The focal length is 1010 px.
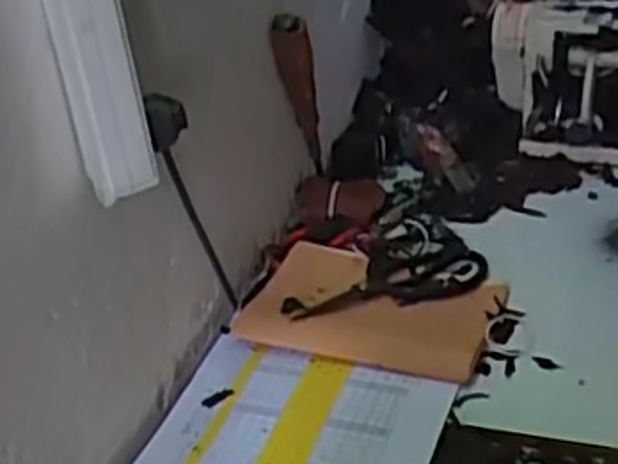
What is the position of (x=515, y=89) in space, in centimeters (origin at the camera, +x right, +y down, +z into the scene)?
(22.0, -15.1, 107.3)

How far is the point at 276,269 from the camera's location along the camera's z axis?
36.68 inches

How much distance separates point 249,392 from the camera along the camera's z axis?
803 millimetres

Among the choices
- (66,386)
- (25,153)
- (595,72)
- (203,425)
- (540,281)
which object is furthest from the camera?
(595,72)

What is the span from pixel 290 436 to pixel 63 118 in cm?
28.1

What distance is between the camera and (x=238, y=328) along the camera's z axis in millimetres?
861

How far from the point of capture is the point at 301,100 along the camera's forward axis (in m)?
0.949

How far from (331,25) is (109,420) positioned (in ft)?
1.927

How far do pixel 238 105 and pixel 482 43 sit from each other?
31.0 cm

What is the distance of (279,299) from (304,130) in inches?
7.01

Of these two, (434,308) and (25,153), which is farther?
(434,308)

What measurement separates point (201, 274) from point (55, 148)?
0.739ft

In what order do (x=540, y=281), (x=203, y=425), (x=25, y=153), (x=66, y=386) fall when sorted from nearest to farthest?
(x=25, y=153) < (x=66, y=386) < (x=203, y=425) < (x=540, y=281)

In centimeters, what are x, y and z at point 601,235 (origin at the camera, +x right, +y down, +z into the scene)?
(27.8, 0.3, 94.8)

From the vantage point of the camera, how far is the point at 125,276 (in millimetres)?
742

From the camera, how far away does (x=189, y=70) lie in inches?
32.23

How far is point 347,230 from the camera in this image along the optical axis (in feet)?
3.231

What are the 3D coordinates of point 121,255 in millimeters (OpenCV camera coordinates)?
(-133, 17, 734)

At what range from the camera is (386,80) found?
1200 mm

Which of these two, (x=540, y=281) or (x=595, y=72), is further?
(x=595, y=72)

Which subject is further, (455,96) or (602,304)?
(455,96)

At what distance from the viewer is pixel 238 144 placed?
0.921 meters

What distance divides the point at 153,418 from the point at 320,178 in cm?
32.1
